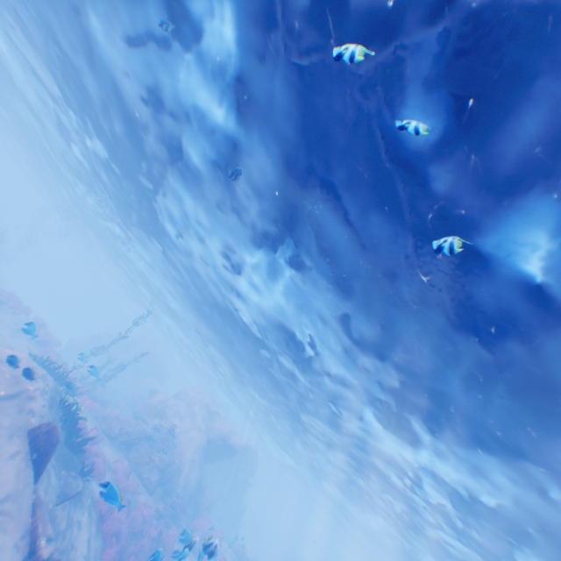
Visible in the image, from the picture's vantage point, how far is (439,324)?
865cm

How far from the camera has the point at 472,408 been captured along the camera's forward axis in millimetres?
9828

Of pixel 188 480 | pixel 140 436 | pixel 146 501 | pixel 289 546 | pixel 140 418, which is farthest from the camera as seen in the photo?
pixel 289 546

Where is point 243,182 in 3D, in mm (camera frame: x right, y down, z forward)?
(-1451, -3806, 10922)

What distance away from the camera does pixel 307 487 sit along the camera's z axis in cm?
4531

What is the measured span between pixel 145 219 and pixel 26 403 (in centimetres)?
1377

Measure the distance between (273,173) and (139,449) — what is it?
21342 mm

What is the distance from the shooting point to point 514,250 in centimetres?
612

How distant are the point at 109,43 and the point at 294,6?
9.63 meters

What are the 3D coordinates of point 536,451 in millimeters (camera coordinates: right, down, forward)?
(8255, 5537, 9062)

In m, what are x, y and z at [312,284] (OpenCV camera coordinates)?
(1.35, 0.17, 11.82)

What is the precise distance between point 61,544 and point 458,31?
17.3 meters

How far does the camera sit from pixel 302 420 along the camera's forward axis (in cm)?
2455

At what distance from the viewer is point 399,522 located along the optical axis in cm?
2339

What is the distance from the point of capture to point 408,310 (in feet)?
30.0

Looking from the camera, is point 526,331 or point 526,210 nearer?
point 526,210

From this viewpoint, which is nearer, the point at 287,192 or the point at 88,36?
the point at 287,192

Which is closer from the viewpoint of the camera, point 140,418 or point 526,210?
point 526,210

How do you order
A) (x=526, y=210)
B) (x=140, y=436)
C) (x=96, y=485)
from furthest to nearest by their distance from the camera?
1. (x=140, y=436)
2. (x=96, y=485)
3. (x=526, y=210)

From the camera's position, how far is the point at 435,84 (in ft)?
17.6

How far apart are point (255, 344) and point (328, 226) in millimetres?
13875

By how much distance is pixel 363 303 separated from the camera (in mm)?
10406

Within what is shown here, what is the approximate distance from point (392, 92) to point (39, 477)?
15340mm
